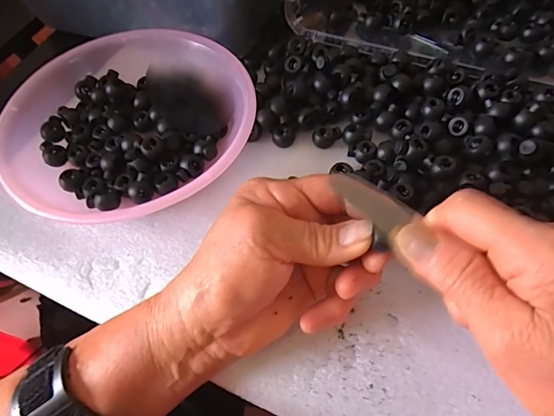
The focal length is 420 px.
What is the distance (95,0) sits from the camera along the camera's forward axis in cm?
38.3

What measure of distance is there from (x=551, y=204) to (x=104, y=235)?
0.307 m

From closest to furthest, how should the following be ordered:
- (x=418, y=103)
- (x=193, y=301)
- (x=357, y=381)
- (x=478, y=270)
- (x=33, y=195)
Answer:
1. (x=478, y=270)
2. (x=193, y=301)
3. (x=357, y=381)
4. (x=33, y=195)
5. (x=418, y=103)

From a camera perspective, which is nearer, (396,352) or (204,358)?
(204,358)

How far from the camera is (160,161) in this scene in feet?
1.035

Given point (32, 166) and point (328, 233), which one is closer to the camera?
point (328, 233)

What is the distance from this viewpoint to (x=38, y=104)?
1.125 ft

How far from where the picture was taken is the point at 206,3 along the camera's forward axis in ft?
1.101

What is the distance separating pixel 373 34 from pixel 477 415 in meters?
0.314

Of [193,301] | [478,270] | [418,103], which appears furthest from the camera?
[418,103]

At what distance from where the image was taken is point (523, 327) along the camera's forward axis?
6.13 inches

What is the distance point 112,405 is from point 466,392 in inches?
7.55

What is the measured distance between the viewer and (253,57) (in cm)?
38.7

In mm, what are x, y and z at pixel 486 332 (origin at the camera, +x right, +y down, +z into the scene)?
(83, 49, 166)

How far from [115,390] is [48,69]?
26.8 centimetres

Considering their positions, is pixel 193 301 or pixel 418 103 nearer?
pixel 193 301

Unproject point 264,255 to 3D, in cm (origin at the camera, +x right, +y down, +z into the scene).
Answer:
(-0.6, 2.3, 20.3)

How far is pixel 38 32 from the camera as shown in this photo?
1.576 ft

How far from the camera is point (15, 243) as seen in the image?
0.998ft

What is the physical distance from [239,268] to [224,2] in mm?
235

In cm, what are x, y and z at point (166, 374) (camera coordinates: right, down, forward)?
(-5.9, 8.8, 22.3)

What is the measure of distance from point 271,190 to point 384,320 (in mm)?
112

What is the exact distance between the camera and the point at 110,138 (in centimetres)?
33.4
